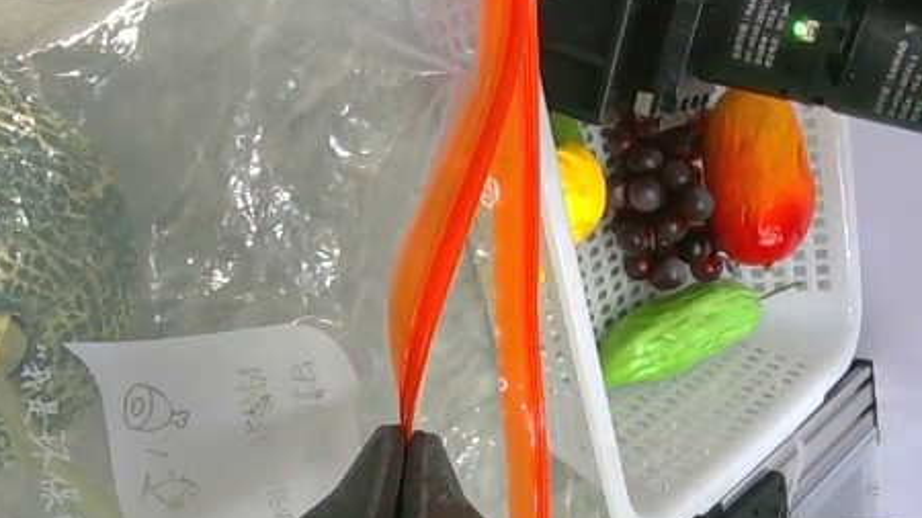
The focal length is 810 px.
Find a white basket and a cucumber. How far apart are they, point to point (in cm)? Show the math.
White basket: pixel (673, 445), depth ~ 45.5 cm
Cucumber: pixel (677, 332), depth ~ 48.5 cm
Gap in the image plane ~ 6.6 cm
Depth gap = 48.5 - 45.5 = 3.0 cm
Distance = sqrt(gap in the image plane**2 + depth gap**2) = sqrt(6.6**2 + 3.0**2) = 7.2 cm
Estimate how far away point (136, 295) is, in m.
0.33
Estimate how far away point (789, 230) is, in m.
0.45
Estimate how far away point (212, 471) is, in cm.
35.9
